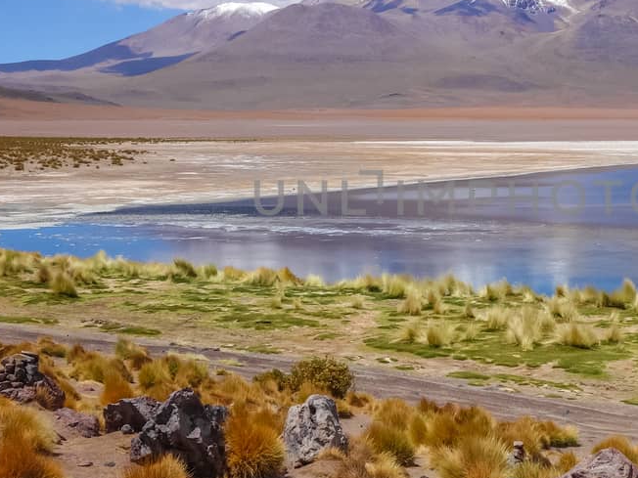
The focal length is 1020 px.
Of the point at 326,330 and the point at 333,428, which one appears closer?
the point at 333,428

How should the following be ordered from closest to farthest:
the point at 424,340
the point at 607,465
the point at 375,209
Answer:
the point at 607,465
the point at 424,340
the point at 375,209

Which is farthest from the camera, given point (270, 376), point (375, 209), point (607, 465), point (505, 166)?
point (505, 166)

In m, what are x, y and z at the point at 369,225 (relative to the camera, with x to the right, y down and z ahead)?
(1.61, -0.43, 32.10)

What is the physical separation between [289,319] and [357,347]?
221 centimetres

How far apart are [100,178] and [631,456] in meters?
43.6

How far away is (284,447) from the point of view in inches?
317

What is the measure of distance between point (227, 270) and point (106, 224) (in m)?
13.0

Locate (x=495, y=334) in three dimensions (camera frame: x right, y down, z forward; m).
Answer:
(2.70, 1.47, 15.44)

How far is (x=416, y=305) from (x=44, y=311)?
5.98m

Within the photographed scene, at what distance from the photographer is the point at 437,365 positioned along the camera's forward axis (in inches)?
544

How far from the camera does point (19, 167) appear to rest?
2189 inches

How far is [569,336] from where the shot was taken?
1477cm

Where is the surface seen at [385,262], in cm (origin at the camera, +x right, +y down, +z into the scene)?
(162, 57, 2480)

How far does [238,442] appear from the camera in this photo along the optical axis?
25.8 ft

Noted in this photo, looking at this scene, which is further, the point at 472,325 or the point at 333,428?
the point at 472,325

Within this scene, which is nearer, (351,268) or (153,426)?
(153,426)

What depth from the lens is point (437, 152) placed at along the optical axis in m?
68.3

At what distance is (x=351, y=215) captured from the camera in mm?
34860

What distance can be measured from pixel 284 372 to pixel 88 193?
32.2 m

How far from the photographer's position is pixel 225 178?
49191mm

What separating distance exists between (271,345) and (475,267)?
10.0 metres

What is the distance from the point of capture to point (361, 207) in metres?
37.1
